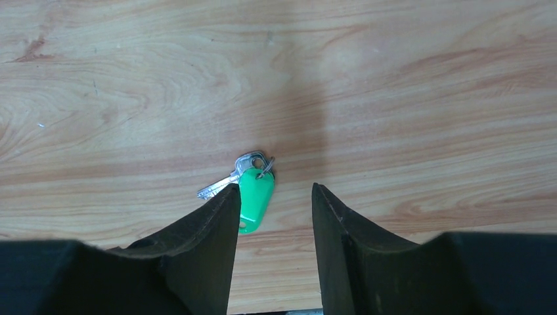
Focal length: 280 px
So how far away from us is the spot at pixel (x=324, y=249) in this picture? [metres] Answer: 0.106
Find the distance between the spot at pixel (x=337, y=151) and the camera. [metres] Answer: 0.171
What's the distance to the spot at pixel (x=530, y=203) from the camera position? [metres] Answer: 0.174
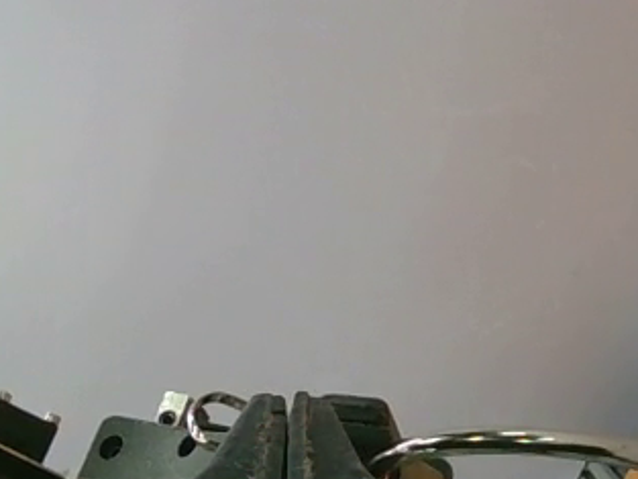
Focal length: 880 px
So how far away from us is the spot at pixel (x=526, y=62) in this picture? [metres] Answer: 0.635
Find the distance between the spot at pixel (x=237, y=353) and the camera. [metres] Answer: 0.673
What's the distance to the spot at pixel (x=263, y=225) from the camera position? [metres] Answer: 0.656
